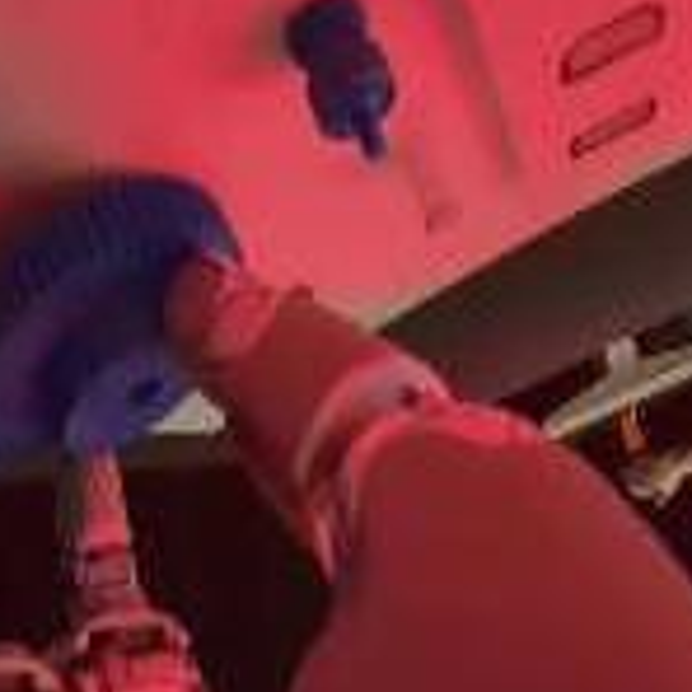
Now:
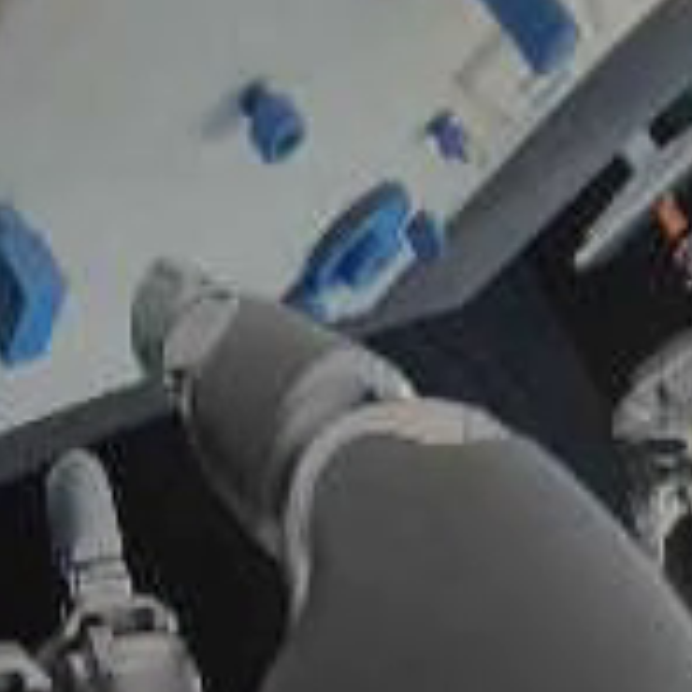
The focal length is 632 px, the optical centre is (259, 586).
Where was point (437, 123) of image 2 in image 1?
[313, 19]
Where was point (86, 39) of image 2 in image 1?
out of view
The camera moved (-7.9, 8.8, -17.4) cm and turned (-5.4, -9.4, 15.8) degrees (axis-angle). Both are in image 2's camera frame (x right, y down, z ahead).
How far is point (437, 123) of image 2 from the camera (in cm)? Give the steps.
Same point in image 1: (313, 19)
Lens distortion: too large to triangulate
Estimated depth ≈ 24.9 cm
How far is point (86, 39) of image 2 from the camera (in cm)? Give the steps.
Same point in image 1: out of view, so can't triangulate
Estimated depth ≈ 9.5 cm
